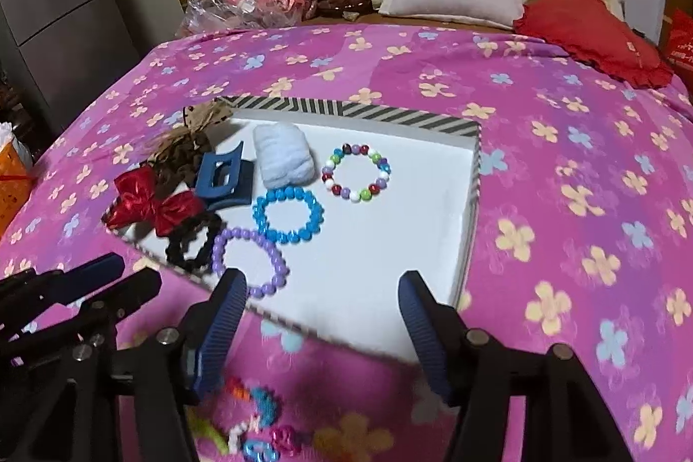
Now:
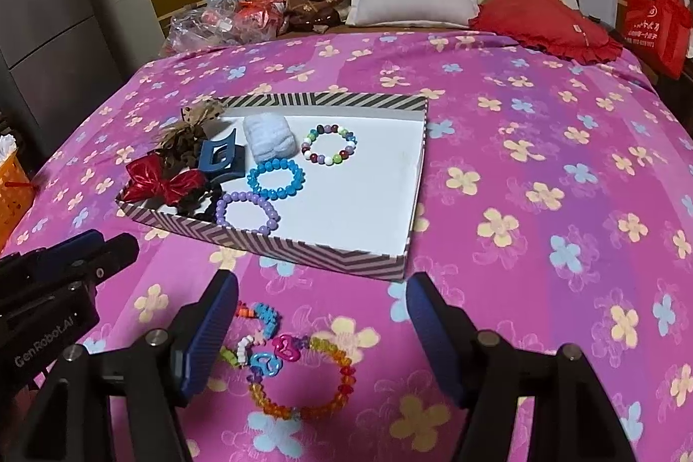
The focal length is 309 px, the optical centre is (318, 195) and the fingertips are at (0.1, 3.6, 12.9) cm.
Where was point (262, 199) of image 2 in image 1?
[269, 242]
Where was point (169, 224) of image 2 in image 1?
[157, 262]
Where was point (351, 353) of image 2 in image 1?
[359, 455]
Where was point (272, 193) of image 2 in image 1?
[282, 236]
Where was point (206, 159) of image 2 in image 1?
[205, 180]
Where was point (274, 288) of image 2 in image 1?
[276, 366]
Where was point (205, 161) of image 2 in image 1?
[204, 182]
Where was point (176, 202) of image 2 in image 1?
[167, 233]
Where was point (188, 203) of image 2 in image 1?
[180, 235]
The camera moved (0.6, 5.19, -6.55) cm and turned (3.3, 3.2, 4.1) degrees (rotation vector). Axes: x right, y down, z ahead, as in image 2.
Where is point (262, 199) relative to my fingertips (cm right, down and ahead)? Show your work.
Match in image 1: (269, 242)
Lens distortion: small
With the camera's turn undone = (269, 242) rotated by (-3.3, -3.2, -4.1) degrees = (255, 265)
Shift in y = 265 - 199 = 66 px
Pixels from centre = 265 - 195 = 70 px
Depth = (focal length * move down - pixels from centre * move ahead) / shift = (309 * 5.19 - 70 * (-6.55)) / 66 = (1603.71 - (-458.5)) / 66 = 2062.21 / 66 = 31.2 cm
Right of the camera ≈ -5.8 cm
Down from the camera ≈ 0.3 cm
From the fingertips = (right, down, depth) - fingertips = (-5.8, 0.3, 31.2) - (0.1, 3.6, 12.9) = (-5.9, -3.3, 18.3) cm
Would closing now pinch that exact spot? no
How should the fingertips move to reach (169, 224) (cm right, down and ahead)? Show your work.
Match in image 1: (157, 262)
Lens distortion: too large to triangulate
Depth by eye ≈ 29.1 cm
Right of the camera ≈ -15.4 cm
Down from the camera ≈ 2.9 cm
From the fingertips = (right, down, depth) - fingertips = (-15.4, 2.9, 29.1) - (0.1, 3.6, 12.9) = (-15.5, -0.7, 16.2) cm
Would closing now pinch that exact spot? no
